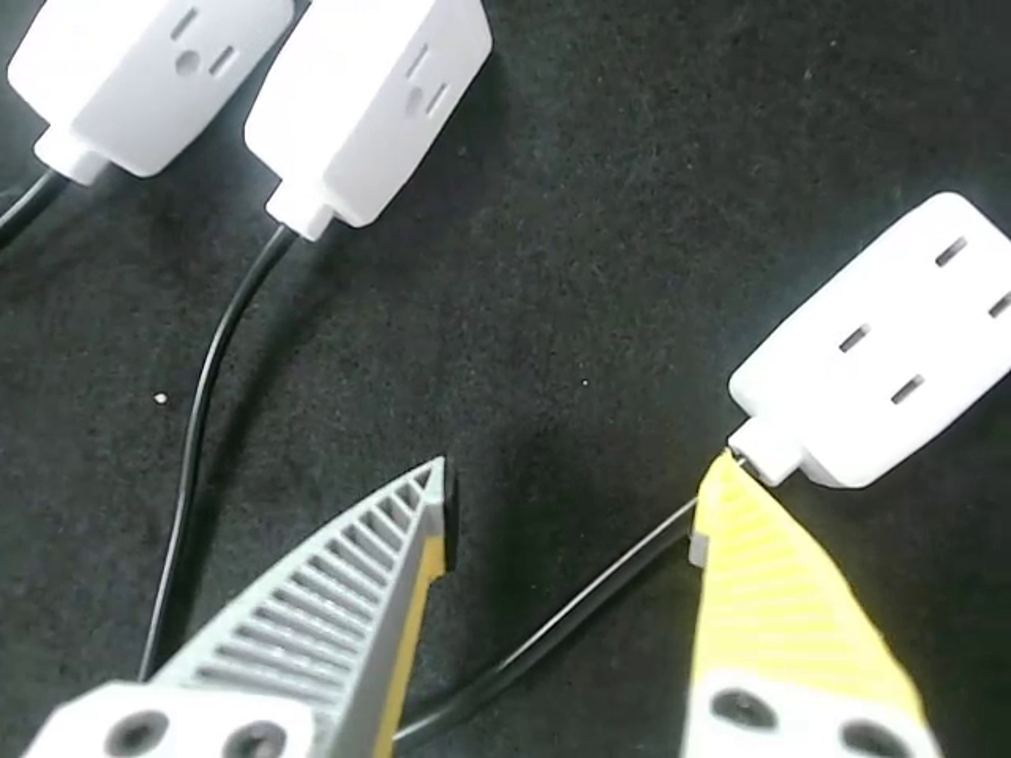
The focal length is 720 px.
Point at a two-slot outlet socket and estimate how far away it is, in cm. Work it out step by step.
Position in the image: (877, 371)
Opposite edges: (820, 287), (945, 428)
Size in pixels = sqrt((945 - 820)**2 + (428 - 287)**2) = 188 px
True size ~ 3.1 cm
Distance from the camera = focal length * true size / size in pixels = 720 * 3.1 / 188 = 11.9 cm
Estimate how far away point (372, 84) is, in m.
0.124
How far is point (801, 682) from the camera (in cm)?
8.2
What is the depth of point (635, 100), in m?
0.149
